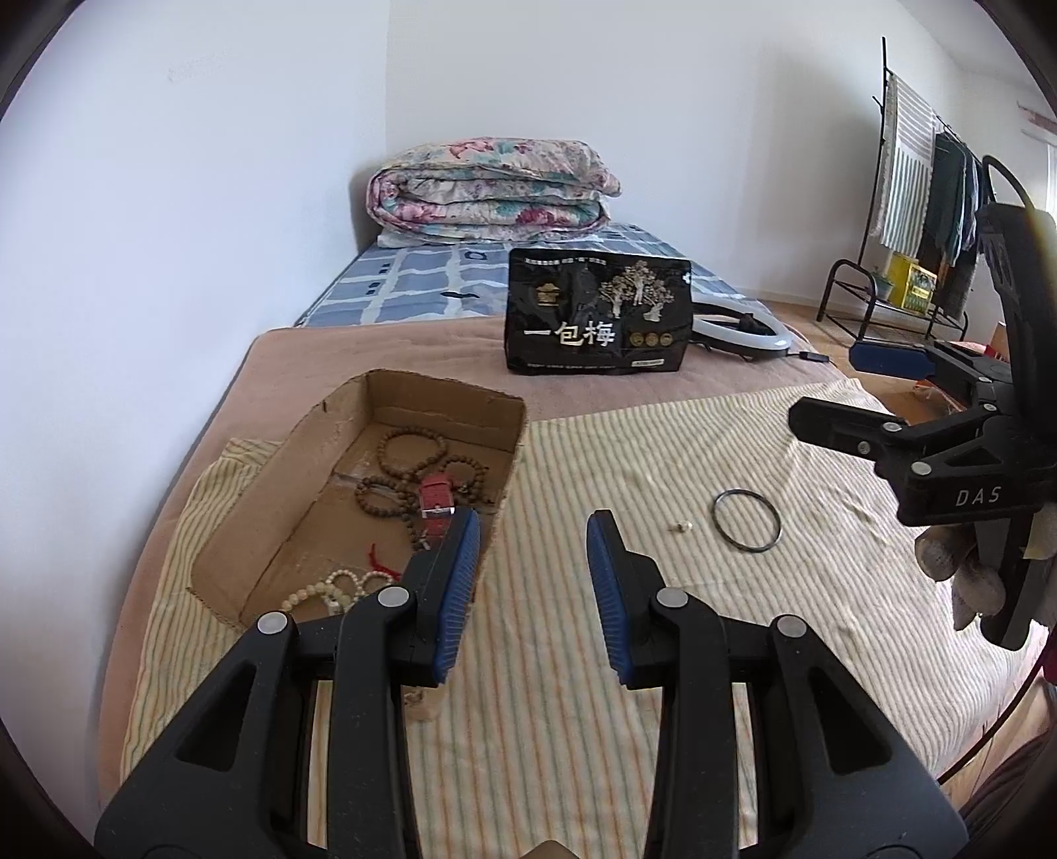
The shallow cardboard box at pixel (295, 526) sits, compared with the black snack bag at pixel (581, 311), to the left in the photo.
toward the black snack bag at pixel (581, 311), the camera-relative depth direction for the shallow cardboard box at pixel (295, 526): farther
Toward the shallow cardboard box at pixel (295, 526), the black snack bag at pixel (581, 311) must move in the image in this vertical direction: down.
